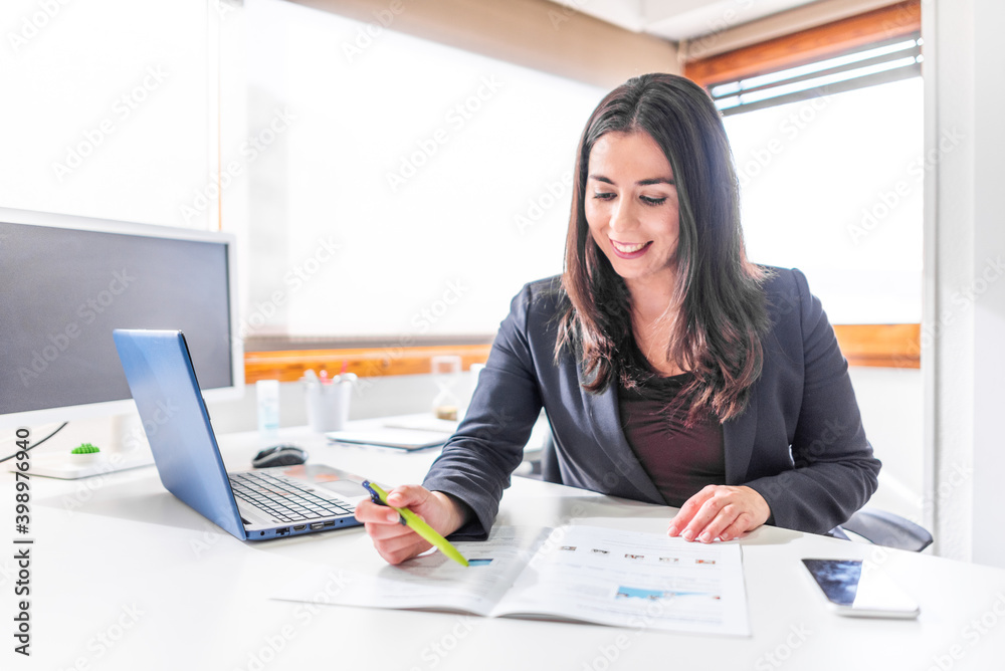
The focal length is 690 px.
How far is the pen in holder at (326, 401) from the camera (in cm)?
185.5
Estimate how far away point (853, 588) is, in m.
0.70
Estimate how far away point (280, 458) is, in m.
1.38
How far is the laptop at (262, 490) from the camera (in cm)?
96.4
